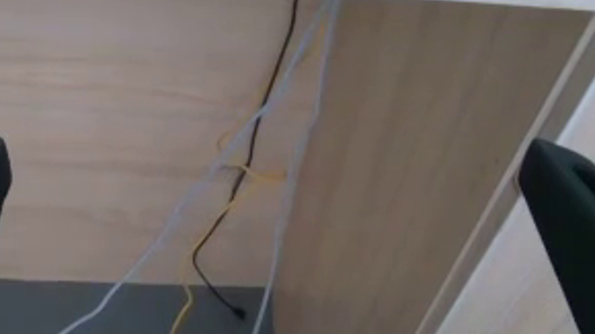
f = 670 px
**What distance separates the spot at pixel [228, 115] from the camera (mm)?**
about 994 mm

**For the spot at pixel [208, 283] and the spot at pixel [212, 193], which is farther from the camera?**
the spot at pixel [208, 283]

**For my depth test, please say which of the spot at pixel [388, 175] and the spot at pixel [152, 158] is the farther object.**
the spot at pixel [152, 158]

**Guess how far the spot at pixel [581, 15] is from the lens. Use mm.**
about 373 mm

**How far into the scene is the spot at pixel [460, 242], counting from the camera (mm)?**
about 506 mm

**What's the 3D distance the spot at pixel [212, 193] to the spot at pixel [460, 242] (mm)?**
about 654 mm

